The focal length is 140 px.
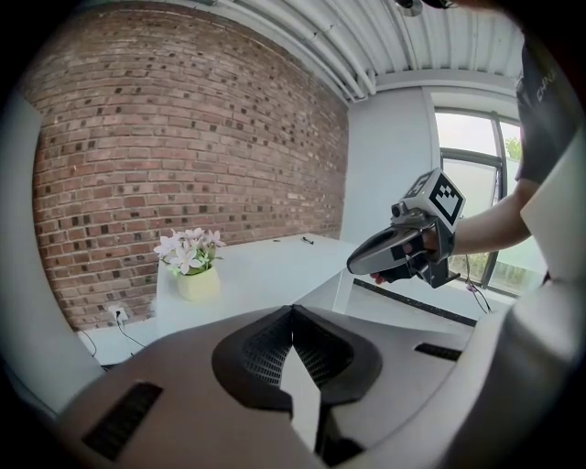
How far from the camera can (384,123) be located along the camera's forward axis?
131.4 centimetres

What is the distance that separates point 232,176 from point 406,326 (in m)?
2.019

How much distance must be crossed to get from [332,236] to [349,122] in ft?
5.634

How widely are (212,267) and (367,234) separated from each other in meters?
1.809

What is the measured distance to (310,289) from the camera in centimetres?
47.5

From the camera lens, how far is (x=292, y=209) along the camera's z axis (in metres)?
1.209

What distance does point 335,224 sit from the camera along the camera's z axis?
1826 millimetres

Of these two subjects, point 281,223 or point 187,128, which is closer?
point 187,128

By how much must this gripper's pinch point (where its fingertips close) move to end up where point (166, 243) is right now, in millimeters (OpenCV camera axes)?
(-312, -35, 155)

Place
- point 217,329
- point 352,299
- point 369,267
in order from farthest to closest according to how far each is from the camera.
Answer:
point 352,299, point 369,267, point 217,329

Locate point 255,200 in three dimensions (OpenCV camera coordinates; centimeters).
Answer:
(-25.9, -24.7, 93.6)

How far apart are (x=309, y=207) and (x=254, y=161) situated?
693mm

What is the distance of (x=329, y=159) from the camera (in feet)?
4.736

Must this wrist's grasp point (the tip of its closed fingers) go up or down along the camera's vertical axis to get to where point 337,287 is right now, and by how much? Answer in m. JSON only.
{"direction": "down", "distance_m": 0.287}

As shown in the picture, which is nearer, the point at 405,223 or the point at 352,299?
the point at 405,223

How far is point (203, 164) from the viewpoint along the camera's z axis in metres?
0.648

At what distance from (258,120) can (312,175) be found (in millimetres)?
699

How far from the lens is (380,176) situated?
1497mm

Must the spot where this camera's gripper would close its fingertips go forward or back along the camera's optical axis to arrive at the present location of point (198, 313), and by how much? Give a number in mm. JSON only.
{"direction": "forward", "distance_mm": 184}

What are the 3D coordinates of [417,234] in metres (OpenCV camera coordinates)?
(0.153, -0.001, 0.138)

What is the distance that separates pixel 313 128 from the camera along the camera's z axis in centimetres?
117.3

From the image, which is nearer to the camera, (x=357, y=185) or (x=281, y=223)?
(x=281, y=223)

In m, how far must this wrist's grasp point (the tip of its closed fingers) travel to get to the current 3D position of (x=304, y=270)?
0.524

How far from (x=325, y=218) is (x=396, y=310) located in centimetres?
137.7

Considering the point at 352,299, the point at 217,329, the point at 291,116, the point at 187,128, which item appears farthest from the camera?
the point at 352,299

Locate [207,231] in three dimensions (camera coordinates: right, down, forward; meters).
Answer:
(-0.502, -0.025, 0.741)

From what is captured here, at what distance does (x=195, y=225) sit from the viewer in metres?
0.692
